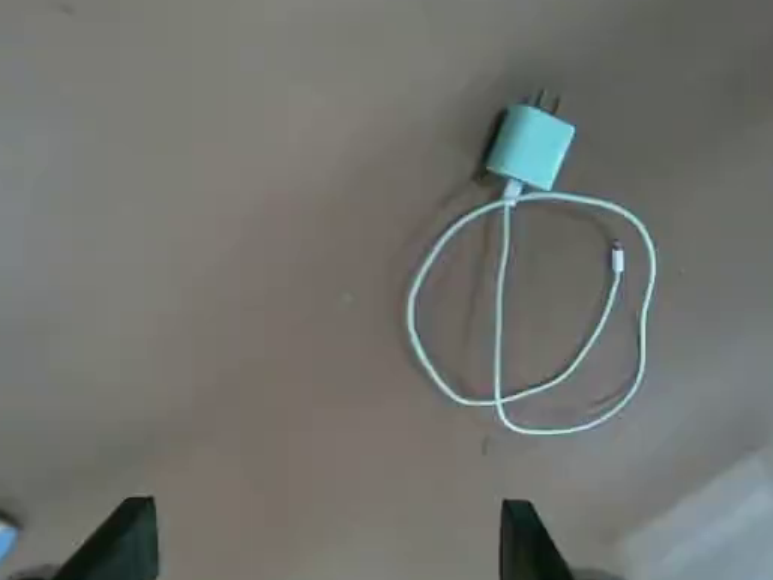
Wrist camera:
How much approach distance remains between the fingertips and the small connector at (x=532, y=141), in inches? Around 8.8 in to go.
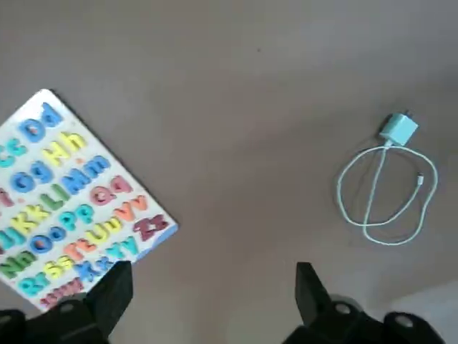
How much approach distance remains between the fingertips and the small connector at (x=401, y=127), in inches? Around 12.8 in to go.
